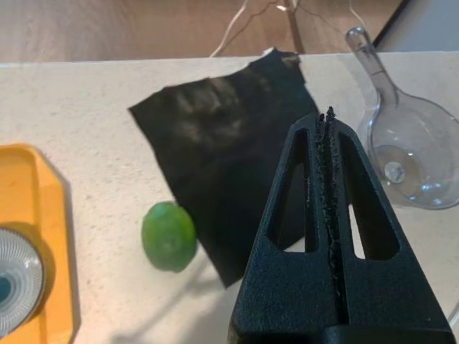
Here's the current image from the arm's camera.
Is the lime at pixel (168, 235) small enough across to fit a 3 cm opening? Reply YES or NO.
NO.
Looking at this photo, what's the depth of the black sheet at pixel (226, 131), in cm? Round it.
58 cm.
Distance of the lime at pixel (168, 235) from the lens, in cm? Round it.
46 cm.
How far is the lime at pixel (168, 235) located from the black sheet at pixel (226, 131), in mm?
175 mm.
